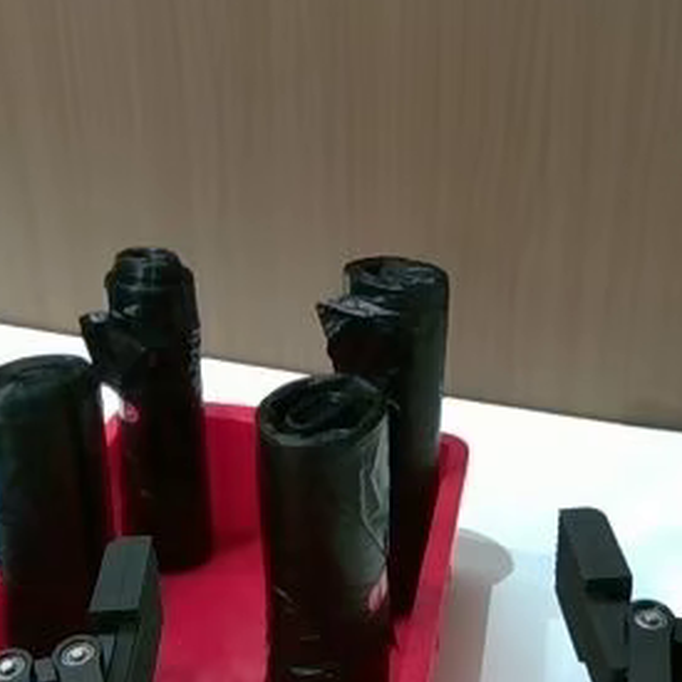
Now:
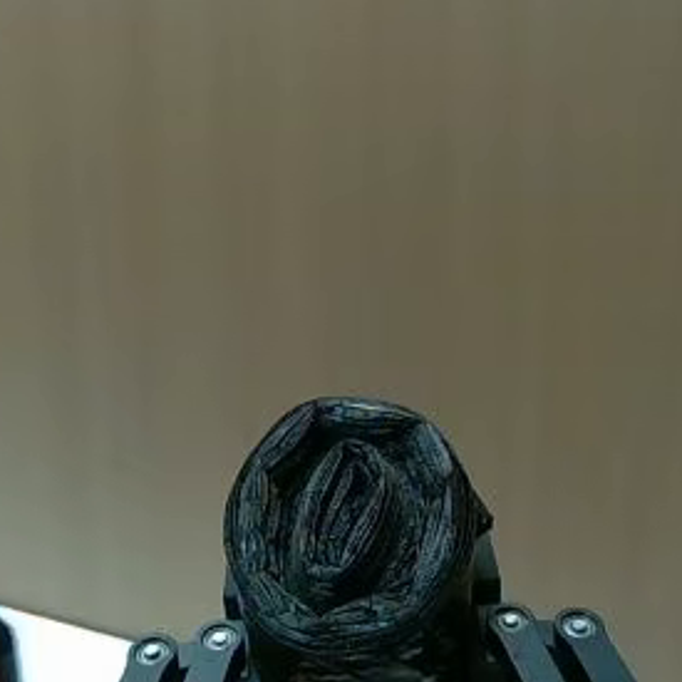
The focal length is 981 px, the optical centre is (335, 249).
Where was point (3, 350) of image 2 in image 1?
[106, 92]
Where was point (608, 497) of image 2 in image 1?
out of view
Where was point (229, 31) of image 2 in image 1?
out of view
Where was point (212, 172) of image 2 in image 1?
out of view
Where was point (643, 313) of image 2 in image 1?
out of view
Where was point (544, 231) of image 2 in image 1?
out of view
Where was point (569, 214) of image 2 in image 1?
out of view
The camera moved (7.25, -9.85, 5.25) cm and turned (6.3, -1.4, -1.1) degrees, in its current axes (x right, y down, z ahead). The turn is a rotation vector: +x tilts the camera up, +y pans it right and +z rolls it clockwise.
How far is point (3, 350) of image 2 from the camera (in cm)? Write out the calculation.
Same point in image 1: (106, 92)
Lens distortion: small
Corrected for the turn = (106, 92) rotated by (-6.3, 1.4, 1.1) degrees = (136, 198)
Shift in y = 198 - 350 = -152 px
Pixels from centre = 198 - 249 = -51 px
Depth = (focal length · move down - pixels from centre · move ahead) / shift = (981 · (-9.85) - (-51) · 5.25) / (-152) = (-9662.85 - (-267.75)) / (-152) = -9395.1 / (-152) = 61.8 cm
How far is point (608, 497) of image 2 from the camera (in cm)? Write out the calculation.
Same point in image 1: out of view, so can't triangulate
Estimated depth ≈ 49.1 cm
